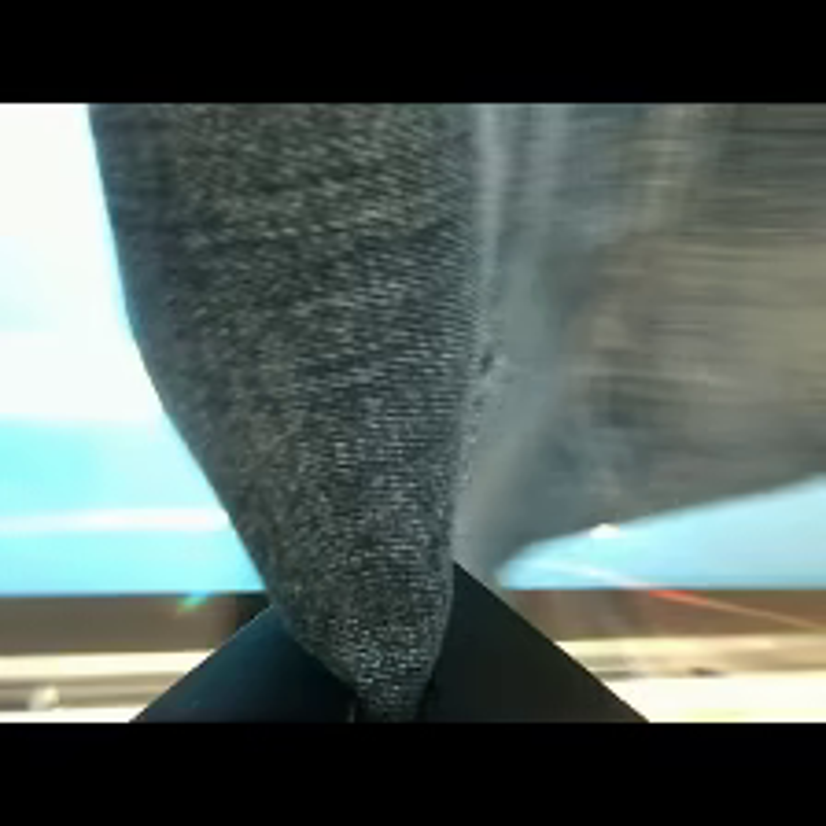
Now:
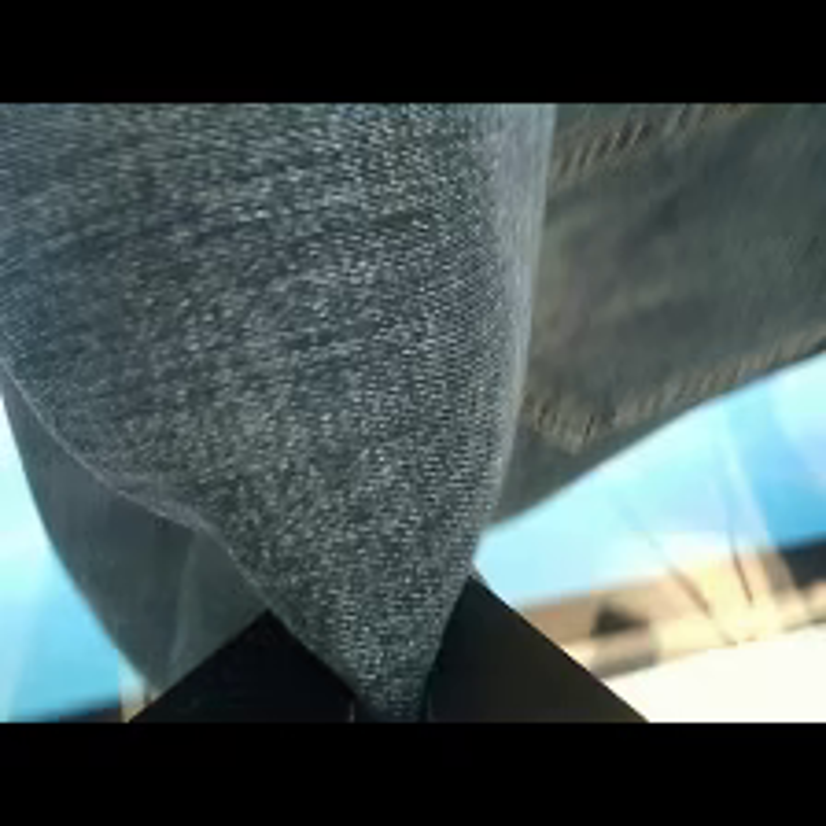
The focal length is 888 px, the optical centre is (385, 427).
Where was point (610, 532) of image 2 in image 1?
out of view
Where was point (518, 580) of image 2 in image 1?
out of view
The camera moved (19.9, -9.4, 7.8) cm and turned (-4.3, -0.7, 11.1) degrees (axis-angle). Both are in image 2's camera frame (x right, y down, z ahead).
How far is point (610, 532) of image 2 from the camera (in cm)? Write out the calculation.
Match in image 1: out of view, so can't triangulate
Depth ≈ 40.3 cm
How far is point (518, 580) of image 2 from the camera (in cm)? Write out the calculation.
Match in image 1: out of view, so can't triangulate
Depth ≈ 40.2 cm
